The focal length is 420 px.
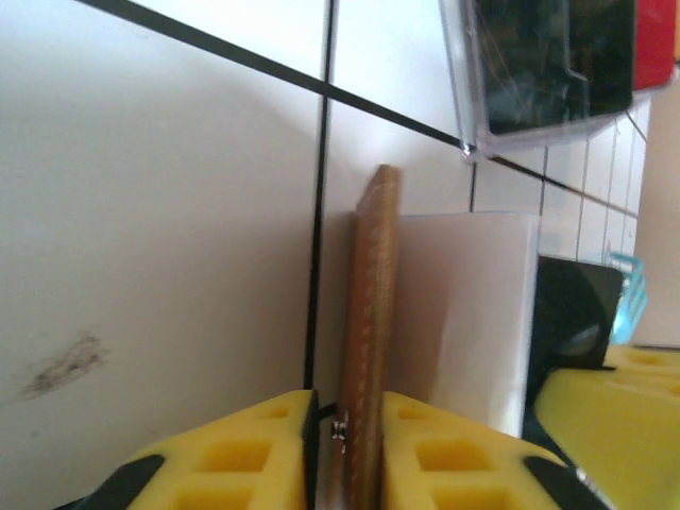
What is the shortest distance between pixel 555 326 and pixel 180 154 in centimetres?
10.5

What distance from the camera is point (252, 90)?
0.344ft

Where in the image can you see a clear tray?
(462, 86)

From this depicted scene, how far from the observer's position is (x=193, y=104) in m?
0.094

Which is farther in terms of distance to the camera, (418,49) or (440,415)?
(418,49)

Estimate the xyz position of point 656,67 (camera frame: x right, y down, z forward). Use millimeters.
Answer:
(140, -84, 183)

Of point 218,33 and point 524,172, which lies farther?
point 524,172

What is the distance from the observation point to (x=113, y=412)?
0.087 meters

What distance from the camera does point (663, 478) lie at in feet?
0.294

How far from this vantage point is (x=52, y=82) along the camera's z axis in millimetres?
74

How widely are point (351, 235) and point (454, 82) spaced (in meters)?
0.088

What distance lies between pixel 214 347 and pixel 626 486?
10.1 cm

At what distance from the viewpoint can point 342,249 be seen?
0.135 meters

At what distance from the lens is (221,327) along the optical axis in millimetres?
105

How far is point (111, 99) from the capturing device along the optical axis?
0.082 m

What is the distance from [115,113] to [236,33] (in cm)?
3.6

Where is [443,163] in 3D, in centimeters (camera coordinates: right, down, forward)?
(4.4, -3.9, 17.6)

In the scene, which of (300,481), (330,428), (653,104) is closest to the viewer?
(300,481)
